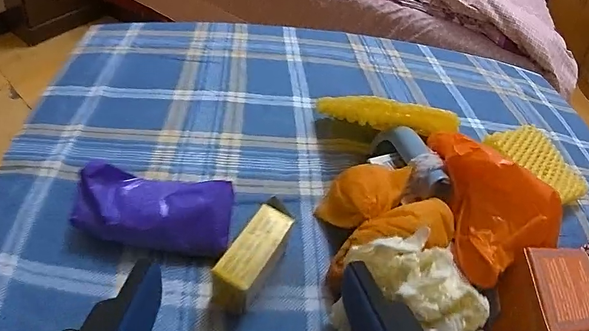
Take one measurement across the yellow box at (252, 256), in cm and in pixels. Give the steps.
Actual span ≈ 1.8 cm
Opposite edges: (232, 243), (270, 269)
Span in the image = √((270 − 232)² + (269 − 243)²) = 46 px
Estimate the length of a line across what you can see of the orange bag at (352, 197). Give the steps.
Actual span ≈ 5.4 cm
Opposite edges: (316, 215), (410, 169)
Span in the image = √((410 − 316)² + (215 − 169)²) = 105 px
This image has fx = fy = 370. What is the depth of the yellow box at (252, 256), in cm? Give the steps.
Depth = focal length × actual span / span in the image = 370 × 1.8 / 46 = 14.5 cm
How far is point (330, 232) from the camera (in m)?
0.185
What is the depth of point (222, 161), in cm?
21.5
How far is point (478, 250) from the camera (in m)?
0.139
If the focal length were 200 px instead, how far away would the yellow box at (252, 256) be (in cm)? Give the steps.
Depth = focal length × actual span / span in the image = 200 × 1.8 / 46 = 7.8 cm
